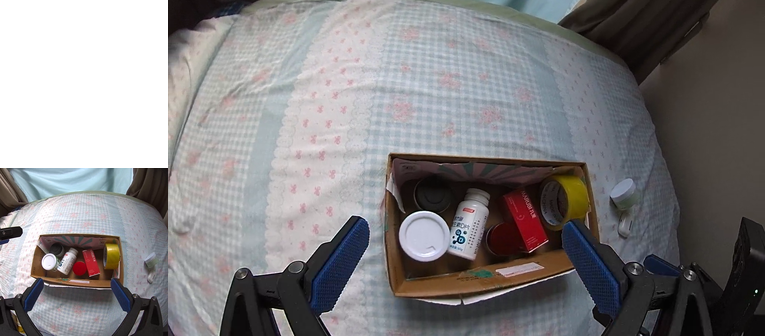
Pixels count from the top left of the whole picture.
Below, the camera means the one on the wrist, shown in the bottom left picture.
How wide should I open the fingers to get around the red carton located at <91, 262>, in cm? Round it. I'd say 4 centimeters.
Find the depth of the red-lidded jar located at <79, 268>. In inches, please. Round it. About 11 inches from the camera.
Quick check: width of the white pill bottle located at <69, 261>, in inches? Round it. I'd put it at 2 inches.
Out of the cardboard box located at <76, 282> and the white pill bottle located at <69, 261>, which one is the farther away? I'd go with the white pill bottle.
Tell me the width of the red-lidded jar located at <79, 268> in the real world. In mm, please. 52 millimeters wide.
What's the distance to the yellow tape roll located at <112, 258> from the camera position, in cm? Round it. About 23 centimeters.
